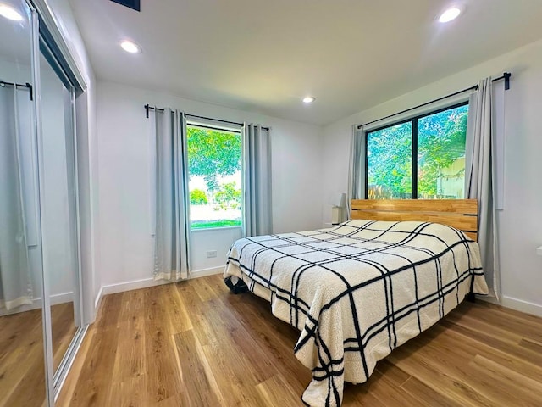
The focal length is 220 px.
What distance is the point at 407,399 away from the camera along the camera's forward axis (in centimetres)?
120

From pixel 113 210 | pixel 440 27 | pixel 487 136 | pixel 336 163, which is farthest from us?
pixel 336 163

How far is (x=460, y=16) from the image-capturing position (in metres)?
1.69

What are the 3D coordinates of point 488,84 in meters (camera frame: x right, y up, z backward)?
(2.16, 1.18, -2.20)

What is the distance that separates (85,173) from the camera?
1972 mm

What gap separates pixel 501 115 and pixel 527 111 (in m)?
0.17

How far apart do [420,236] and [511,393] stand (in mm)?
1219

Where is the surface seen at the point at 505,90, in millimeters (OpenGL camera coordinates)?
(2306, 1113, -2176)

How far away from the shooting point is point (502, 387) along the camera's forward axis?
1.27 meters

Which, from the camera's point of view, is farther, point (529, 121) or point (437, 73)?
point (437, 73)

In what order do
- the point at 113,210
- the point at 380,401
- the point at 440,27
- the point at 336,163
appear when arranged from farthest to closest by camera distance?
the point at 336,163
the point at 113,210
the point at 440,27
the point at 380,401

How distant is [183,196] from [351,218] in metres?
2.55

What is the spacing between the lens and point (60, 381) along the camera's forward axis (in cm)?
133

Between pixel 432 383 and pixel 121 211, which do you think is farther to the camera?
pixel 121 211

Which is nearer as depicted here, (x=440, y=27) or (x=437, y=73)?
(x=440, y=27)

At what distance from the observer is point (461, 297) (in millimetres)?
2043

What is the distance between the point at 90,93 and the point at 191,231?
1.86 meters

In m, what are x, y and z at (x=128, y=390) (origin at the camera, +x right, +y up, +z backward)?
(-0.82, -1.08, -1.27)

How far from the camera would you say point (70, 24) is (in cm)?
157

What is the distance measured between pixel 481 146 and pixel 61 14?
360cm

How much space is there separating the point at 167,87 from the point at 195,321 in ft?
8.80

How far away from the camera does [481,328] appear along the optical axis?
185 cm

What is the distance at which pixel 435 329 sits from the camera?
1867 mm
